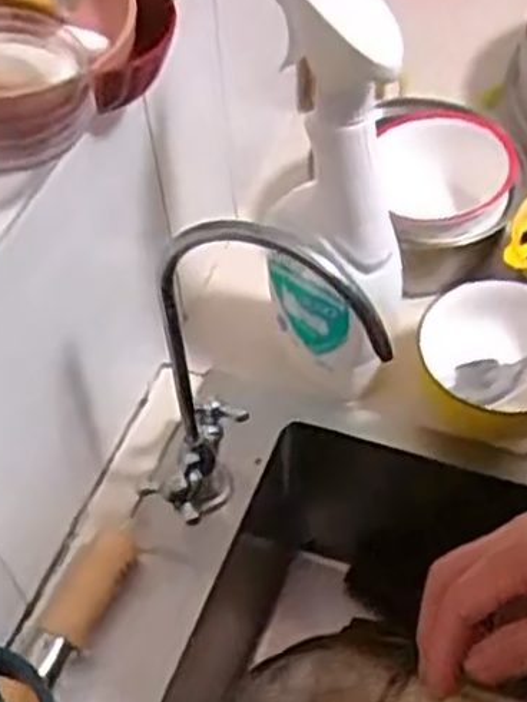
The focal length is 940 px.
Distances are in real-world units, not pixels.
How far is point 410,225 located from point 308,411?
155 millimetres

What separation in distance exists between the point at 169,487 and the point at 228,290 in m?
0.224

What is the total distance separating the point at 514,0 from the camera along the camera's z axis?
1107mm

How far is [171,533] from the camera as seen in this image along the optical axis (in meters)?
0.630

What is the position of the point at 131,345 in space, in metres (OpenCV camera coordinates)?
(-0.096, -0.002, 0.706)

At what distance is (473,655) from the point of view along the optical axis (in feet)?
1.296

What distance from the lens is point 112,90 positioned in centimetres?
50.6

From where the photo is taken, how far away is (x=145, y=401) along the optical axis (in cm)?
70.3

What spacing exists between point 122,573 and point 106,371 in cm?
16.9

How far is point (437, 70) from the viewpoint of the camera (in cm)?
108.4

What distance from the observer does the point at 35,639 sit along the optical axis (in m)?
0.550

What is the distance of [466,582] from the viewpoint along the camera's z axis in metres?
0.402

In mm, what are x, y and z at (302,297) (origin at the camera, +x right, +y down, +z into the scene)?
(27, -34, 637)

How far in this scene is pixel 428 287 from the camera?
2.443ft

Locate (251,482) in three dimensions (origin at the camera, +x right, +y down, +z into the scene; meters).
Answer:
(-0.008, 0.092, 0.651)
